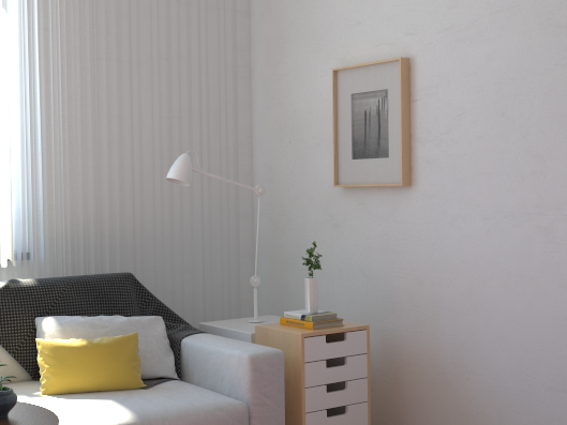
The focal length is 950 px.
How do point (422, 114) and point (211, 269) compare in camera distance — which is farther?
point (211, 269)

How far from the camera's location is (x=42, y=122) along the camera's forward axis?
405cm

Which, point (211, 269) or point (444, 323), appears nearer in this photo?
point (444, 323)

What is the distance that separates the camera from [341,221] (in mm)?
4281

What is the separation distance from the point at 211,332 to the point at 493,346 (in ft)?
4.02

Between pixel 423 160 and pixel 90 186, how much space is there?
57.5 inches

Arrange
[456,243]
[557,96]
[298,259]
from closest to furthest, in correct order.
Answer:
[557,96] < [456,243] < [298,259]

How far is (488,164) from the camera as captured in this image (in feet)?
11.8

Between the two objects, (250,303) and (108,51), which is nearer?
(108,51)

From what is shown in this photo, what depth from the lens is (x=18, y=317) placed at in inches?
144

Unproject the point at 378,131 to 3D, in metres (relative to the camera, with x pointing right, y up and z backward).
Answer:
(0.40, 0.34, -4.01)

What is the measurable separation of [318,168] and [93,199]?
1036mm

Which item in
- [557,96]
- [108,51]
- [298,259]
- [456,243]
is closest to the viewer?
[557,96]

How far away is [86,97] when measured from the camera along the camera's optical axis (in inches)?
165

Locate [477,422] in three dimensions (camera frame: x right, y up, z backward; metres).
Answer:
(0.74, -0.81, -3.68)

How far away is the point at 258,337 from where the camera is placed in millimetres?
3814

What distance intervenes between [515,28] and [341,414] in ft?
5.26

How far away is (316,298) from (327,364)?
0.36m

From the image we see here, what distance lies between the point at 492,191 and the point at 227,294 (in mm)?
1549

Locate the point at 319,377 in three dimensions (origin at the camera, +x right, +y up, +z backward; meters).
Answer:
(0.14, -0.63, -3.65)

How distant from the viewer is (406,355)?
13.1ft

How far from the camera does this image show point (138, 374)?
3.49 m

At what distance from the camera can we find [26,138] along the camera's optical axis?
13.1 feet
